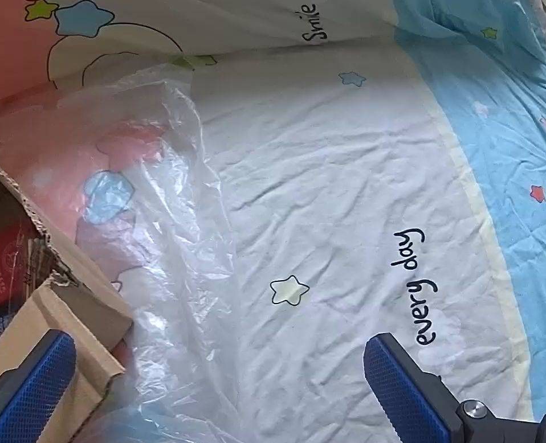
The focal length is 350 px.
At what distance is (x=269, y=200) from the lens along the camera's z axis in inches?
13.34

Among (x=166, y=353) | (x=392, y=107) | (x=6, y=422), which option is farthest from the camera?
(x=392, y=107)

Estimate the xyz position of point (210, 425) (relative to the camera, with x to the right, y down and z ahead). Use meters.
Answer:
(-0.040, 0.145, 0.216)

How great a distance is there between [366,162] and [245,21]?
217 millimetres

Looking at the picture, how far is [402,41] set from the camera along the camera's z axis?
0.46 meters

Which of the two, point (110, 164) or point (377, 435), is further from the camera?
point (110, 164)

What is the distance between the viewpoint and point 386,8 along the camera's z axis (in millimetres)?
391

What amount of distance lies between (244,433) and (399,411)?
208 millimetres

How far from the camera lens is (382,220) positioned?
338mm

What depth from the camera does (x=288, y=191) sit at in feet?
1.13

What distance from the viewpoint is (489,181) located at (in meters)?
0.37

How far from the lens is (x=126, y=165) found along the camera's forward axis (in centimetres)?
34.2

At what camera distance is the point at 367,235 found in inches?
13.04

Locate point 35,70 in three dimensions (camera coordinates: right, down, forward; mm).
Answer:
(-293, -199, 340)

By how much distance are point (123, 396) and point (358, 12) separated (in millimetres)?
500

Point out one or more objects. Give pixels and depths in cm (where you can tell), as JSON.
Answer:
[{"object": "red packet", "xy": [4, 258], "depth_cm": 25.4}, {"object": "star-print bedsheet", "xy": [346, 197], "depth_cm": 34.7}, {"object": "clear plastic bag", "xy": [170, 254]}]

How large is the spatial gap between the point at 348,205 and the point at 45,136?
13.59 inches

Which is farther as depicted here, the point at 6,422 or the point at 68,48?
the point at 68,48
